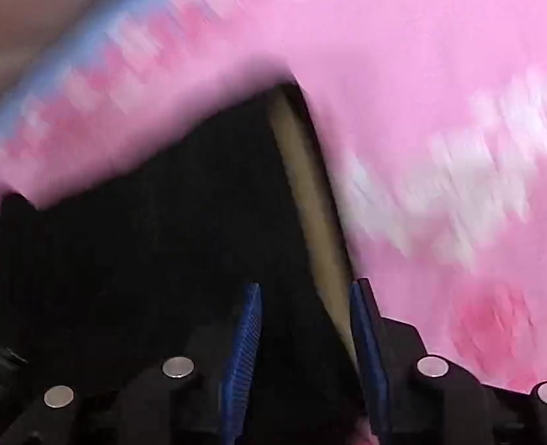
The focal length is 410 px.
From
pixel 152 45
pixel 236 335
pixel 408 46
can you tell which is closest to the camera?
pixel 236 335

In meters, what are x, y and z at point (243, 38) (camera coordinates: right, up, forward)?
(-0.025, 0.140, 0.286)

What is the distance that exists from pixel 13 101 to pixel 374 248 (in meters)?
0.581

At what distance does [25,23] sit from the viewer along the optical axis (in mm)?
397

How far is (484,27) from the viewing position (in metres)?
0.189

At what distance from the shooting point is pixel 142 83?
33.7 cm

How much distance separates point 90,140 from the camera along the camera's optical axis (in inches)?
13.93

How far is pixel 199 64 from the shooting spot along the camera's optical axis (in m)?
0.303

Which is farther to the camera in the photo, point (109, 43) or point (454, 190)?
point (109, 43)

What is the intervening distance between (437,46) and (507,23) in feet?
0.153

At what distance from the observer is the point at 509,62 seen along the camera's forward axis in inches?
6.95

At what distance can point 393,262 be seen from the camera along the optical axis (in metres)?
0.180

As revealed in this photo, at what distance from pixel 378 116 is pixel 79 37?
428mm

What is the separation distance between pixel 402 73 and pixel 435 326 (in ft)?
0.450

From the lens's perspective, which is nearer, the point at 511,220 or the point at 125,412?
the point at 125,412

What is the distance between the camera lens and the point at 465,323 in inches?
6.08

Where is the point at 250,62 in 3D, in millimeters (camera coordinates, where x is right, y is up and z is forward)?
(-18, 115, 274)
